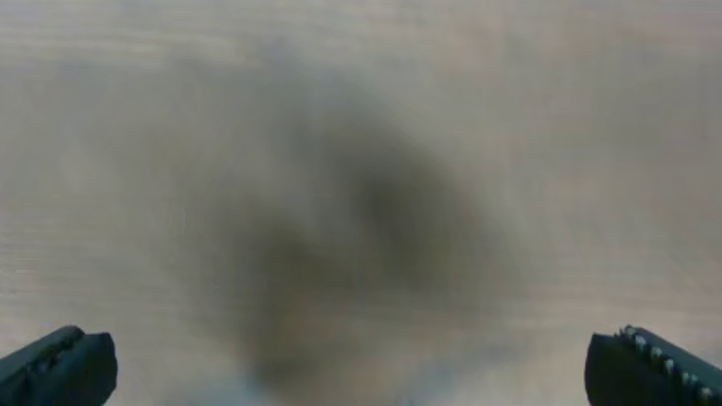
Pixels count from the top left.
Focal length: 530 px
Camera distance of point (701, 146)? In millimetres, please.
312 millimetres
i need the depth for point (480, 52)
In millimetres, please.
337 millimetres
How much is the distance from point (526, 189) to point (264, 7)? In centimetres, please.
20.9 centimetres
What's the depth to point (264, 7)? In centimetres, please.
35.1 centimetres
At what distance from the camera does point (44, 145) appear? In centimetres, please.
30.8 centimetres
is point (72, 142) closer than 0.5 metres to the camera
yes
